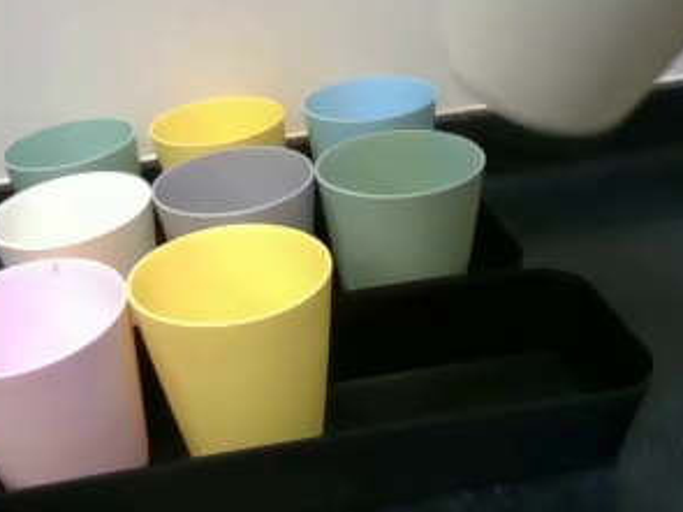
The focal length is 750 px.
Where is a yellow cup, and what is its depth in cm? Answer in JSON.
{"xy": [234, 334], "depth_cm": 25.1}
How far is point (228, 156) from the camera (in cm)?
40.0
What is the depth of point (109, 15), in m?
0.50
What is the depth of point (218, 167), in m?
0.40
